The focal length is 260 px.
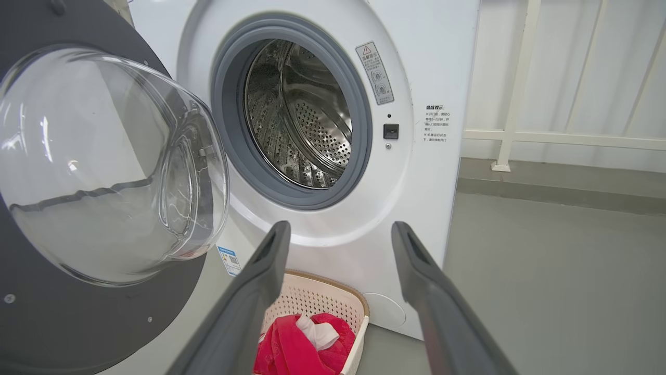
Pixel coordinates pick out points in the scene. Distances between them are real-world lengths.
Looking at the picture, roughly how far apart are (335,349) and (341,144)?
592mm

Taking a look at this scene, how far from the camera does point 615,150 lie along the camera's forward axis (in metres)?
1.064

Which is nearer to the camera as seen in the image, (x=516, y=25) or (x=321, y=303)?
(x=321, y=303)

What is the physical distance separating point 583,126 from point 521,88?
1.178 feet

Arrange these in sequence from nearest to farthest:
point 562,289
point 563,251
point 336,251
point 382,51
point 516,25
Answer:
point 382,51 → point 336,251 → point 562,289 → point 563,251 → point 516,25

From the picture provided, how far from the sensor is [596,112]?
39.44 inches

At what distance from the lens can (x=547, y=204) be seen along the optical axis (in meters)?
1.026

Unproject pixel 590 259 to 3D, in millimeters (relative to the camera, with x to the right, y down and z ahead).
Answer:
(792, 152, 742)

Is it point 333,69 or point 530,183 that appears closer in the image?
point 333,69

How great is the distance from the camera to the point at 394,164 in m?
0.408

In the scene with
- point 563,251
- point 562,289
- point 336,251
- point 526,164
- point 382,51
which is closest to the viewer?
point 382,51

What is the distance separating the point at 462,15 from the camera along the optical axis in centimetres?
27.1

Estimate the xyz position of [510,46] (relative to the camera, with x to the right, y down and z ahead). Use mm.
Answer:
(737, -671, 1011)

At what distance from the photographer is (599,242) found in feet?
2.621

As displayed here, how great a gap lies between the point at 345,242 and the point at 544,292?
0.584 m

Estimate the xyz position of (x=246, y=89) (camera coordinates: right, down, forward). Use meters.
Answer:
(-0.187, -0.263, 0.556)

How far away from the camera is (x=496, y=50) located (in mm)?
1038

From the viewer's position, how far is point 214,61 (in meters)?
0.466

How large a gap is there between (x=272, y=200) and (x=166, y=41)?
36.2 cm

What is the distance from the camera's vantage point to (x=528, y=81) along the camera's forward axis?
3.478 ft

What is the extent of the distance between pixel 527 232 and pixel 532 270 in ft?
0.686

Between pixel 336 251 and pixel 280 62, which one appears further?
pixel 280 62

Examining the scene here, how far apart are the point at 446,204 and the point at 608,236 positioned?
0.888 m
